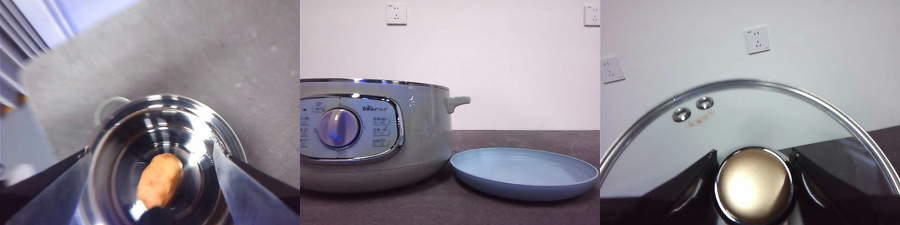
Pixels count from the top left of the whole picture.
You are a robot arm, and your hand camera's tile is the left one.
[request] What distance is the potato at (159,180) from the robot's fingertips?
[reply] Estimated at 194 mm.
